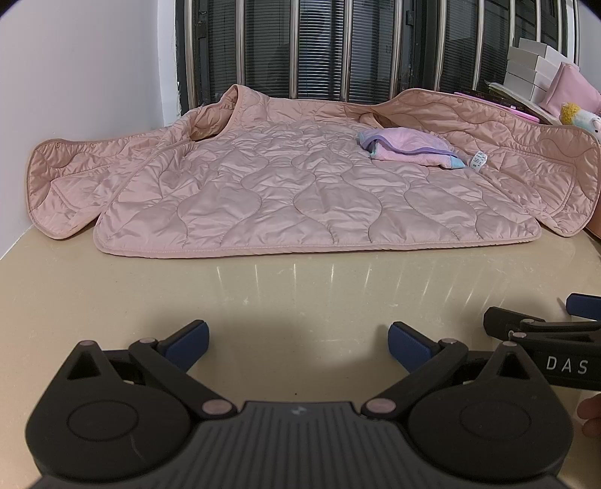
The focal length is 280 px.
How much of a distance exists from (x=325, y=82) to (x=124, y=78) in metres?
0.519

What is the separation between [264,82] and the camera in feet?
2.046

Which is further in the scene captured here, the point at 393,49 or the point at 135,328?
the point at 393,49

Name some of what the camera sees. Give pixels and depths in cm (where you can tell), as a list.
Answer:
- barred window (323, 49)
- beige tabletop (293, 301): 17.9 cm

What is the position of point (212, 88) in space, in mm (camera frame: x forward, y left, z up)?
(628, 235, 448)

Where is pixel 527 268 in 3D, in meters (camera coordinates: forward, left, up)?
(0.207, -0.219, -0.011)

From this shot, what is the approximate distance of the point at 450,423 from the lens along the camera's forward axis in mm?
49

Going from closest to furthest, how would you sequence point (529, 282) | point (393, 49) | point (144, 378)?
point (144, 378), point (529, 282), point (393, 49)

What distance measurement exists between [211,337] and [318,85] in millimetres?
725

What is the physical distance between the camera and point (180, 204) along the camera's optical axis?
0.847 ft

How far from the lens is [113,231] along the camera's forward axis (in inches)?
9.04

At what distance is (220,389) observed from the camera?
0.128m

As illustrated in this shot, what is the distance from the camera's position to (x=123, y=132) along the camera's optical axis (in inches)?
20.06

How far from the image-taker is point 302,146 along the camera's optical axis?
42.8 cm

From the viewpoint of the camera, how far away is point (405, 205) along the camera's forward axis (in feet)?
0.899

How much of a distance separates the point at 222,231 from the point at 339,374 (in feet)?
0.487

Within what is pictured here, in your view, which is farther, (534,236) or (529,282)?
(534,236)

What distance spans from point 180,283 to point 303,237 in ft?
0.330
